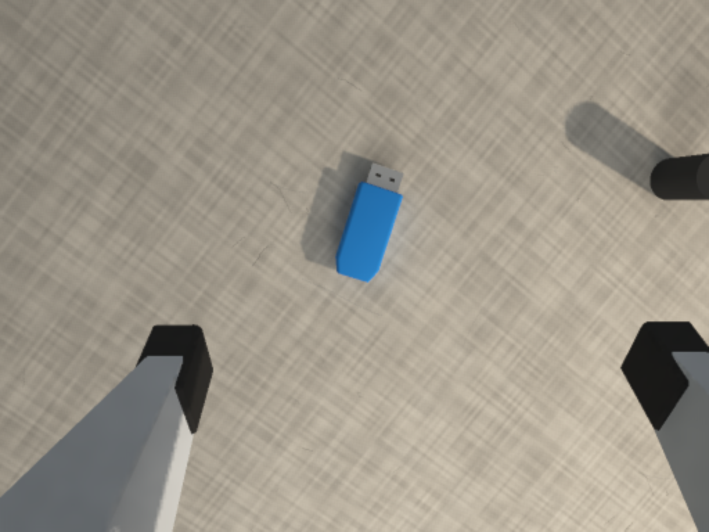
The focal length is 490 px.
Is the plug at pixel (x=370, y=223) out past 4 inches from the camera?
Yes
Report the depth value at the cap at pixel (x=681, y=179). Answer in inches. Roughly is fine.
8 inches
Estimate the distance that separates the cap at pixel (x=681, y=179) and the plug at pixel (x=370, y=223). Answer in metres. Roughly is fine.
0.13 metres
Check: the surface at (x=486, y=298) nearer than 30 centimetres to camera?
Yes
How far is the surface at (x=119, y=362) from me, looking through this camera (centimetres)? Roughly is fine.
21 centimetres
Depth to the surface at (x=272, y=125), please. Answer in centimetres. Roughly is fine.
21 centimetres
